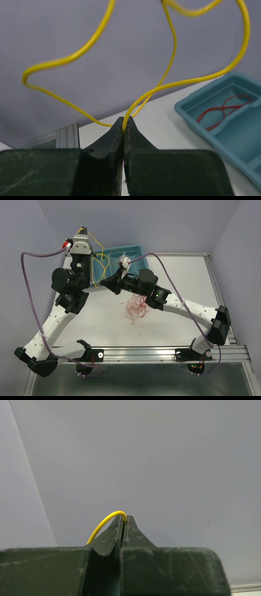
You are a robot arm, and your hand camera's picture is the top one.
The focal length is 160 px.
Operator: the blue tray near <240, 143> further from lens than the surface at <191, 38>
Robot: No.
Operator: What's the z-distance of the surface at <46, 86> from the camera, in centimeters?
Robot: The surface at <46, 86> sits about 55.4 centimeters away.
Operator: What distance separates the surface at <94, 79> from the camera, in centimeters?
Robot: Around 59.3 centimeters.
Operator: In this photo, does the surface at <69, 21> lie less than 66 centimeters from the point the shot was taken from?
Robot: Yes.
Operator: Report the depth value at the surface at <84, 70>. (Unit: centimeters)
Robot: Roughly 55.9 centimeters from the viewpoint.
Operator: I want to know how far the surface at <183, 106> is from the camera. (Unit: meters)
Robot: Maybe 0.546 meters.
